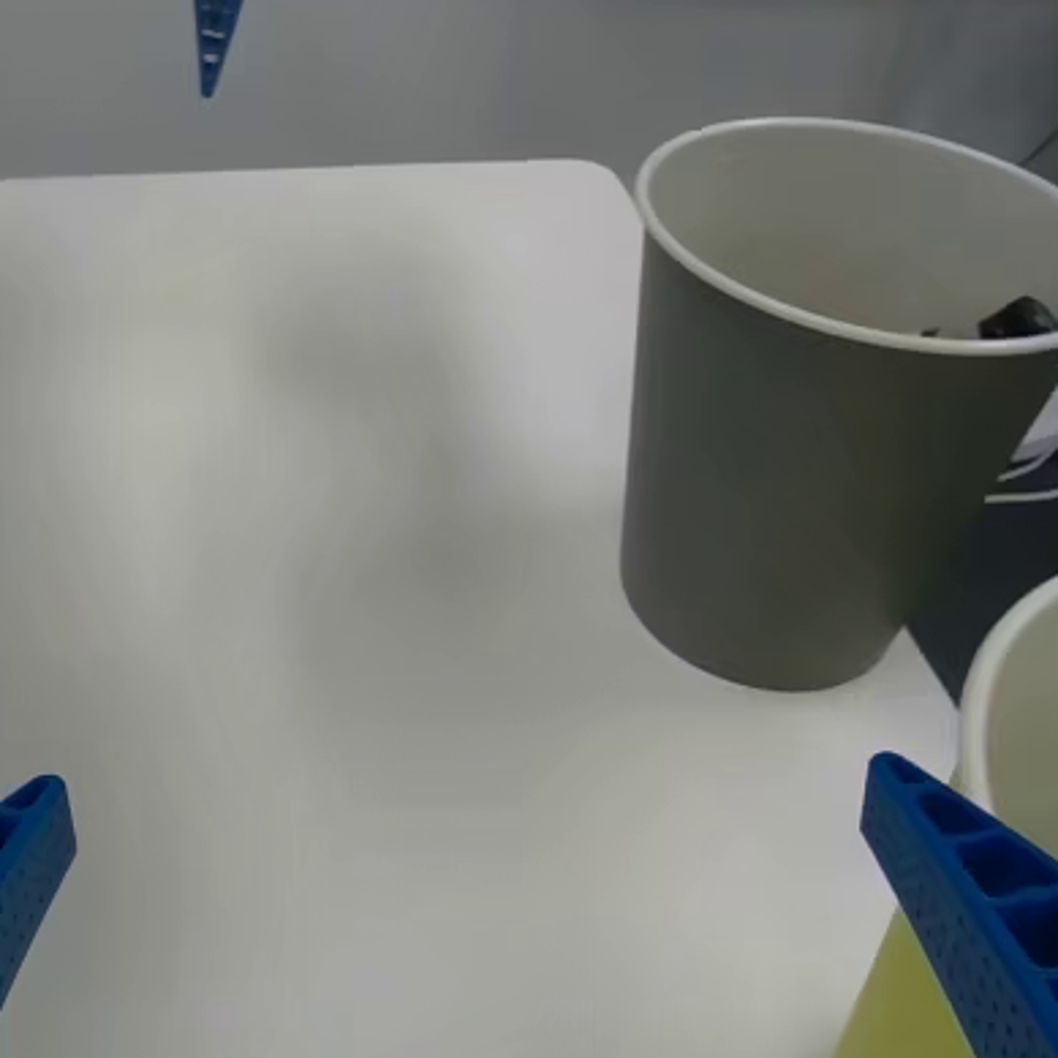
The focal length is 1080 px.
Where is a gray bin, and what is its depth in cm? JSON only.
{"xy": [773, 480], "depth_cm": 45.1}
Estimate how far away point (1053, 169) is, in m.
2.23
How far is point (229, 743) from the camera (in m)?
0.51
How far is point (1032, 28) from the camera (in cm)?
199.3
